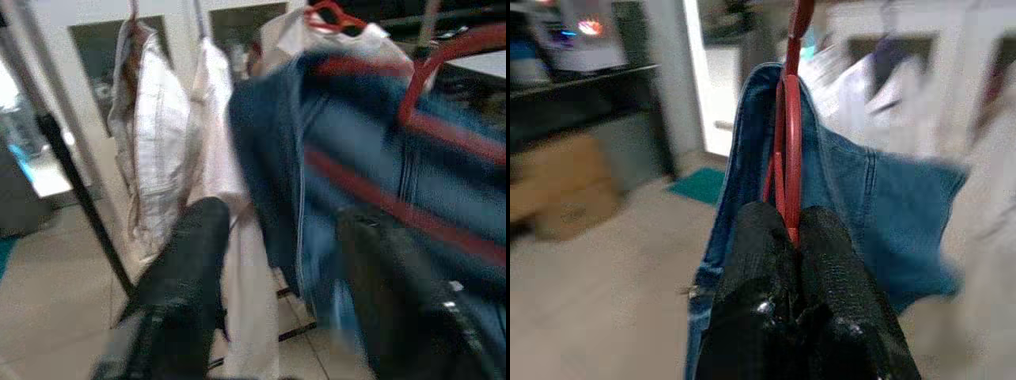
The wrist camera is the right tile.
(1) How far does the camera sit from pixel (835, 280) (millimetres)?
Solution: About 63 mm from the camera.
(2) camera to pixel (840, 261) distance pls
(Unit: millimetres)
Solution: It's roughly 67 mm from the lens.
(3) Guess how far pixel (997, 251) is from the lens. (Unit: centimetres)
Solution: About 46.3 cm.
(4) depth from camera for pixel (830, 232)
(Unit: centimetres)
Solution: Its depth is about 7.8 cm.
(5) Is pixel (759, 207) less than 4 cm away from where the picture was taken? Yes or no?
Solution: No
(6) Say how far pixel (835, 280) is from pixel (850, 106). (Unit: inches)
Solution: Close to 20.6 in.
